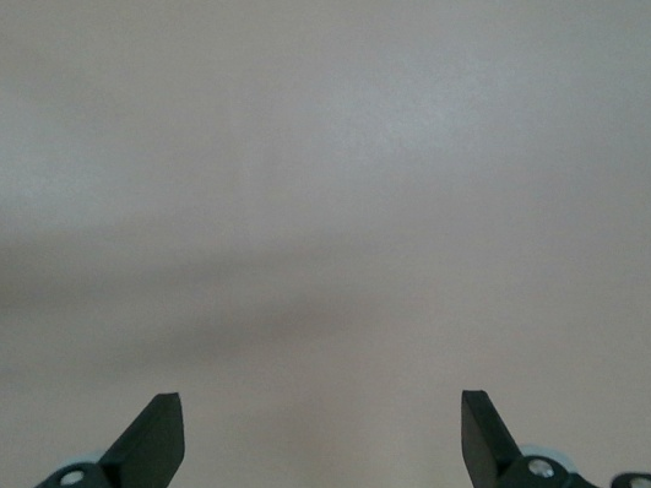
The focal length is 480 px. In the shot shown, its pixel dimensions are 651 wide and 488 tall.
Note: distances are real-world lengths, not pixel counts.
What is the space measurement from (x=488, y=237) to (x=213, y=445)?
49.7cm

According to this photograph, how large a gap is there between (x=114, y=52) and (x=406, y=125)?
1.306 ft

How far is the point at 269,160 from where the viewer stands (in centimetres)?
64.1

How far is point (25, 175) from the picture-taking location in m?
0.67

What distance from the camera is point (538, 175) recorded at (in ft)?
2.04

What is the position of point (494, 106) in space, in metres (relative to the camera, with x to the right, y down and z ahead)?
(0.225, -0.183, 0.610)

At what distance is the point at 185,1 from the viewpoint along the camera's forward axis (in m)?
0.61

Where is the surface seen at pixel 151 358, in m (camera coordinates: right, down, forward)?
(-0.248, 0.163, 0.697)

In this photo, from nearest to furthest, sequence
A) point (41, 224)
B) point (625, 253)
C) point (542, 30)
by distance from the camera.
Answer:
point (542, 30), point (625, 253), point (41, 224)

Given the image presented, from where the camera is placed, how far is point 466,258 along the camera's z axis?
25.40 inches

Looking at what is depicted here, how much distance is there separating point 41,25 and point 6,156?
181 mm

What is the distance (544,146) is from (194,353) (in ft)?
1.85

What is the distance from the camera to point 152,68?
2.071 feet

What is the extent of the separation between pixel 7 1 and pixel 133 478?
0.73 meters

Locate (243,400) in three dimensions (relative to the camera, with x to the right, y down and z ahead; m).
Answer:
(-0.117, 0.225, 0.699)

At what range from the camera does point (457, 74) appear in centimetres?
60.7

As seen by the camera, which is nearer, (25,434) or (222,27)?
(222,27)

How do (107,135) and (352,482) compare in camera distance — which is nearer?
(107,135)

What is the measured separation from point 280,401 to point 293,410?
0.076 ft

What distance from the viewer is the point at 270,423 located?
702mm

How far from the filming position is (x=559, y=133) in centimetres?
61.0

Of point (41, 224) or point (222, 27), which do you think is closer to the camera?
point (222, 27)

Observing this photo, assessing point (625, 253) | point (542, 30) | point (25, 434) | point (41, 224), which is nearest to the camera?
point (542, 30)
